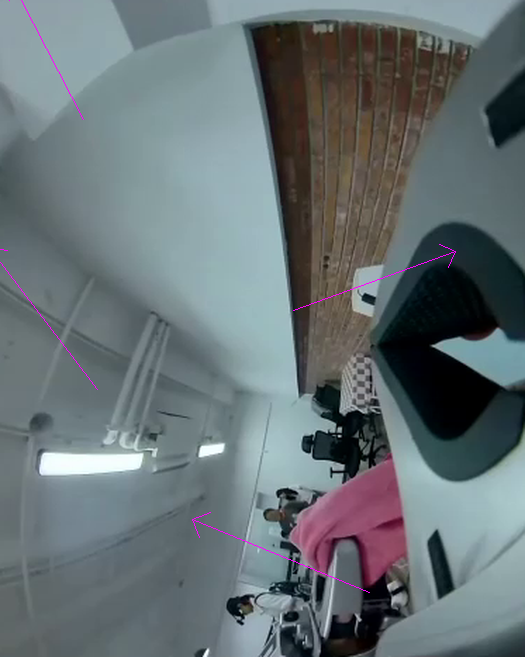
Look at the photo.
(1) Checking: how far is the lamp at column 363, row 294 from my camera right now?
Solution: Around 0.6 meters
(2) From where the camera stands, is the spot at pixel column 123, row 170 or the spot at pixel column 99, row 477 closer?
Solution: The spot at pixel column 123, row 170
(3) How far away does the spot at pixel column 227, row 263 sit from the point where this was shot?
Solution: Around 1.2 meters
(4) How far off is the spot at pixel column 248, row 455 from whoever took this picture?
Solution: Around 4.4 meters
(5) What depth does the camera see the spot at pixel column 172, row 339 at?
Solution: Around 2.5 meters
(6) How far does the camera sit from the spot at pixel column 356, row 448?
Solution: Around 2.5 meters
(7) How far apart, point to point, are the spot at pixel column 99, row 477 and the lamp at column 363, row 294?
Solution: Around 3.0 meters
